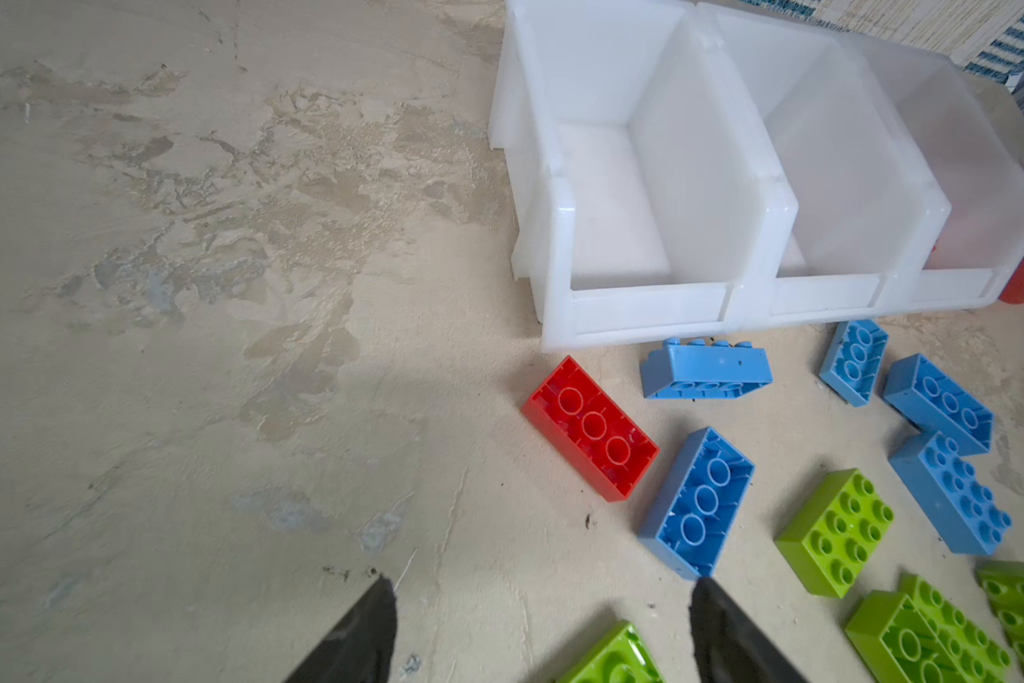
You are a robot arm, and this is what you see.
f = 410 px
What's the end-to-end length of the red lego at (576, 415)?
0.064 m
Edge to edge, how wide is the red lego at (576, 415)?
0.036 m
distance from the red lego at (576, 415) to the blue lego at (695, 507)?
0.073 m
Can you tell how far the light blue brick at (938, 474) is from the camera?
0.255 m
